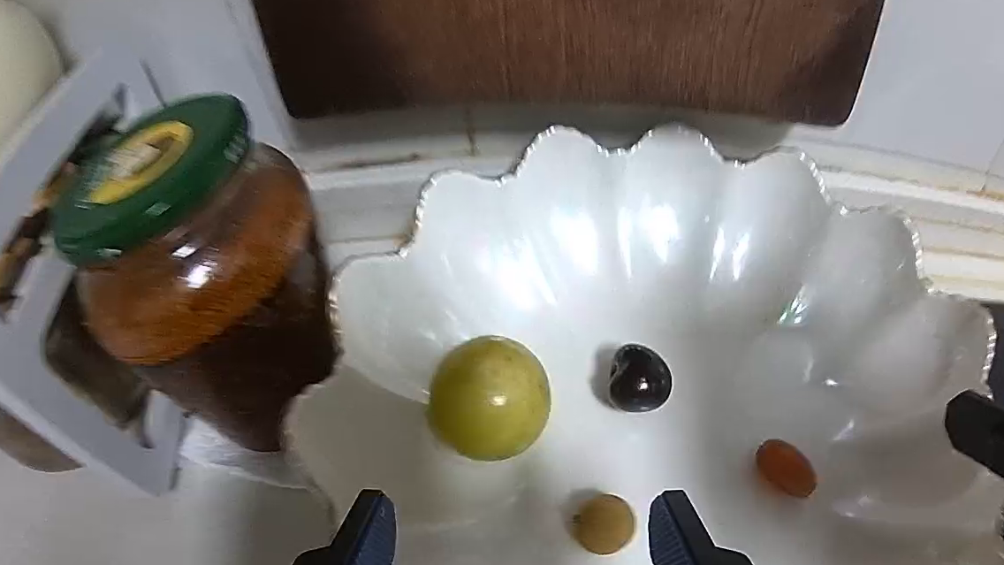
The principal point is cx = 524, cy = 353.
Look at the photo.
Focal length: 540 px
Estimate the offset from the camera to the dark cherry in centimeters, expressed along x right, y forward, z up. [4.9, 22.0, -0.6]
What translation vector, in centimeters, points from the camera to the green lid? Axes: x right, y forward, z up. [-10.5, 13.2, 5.3]
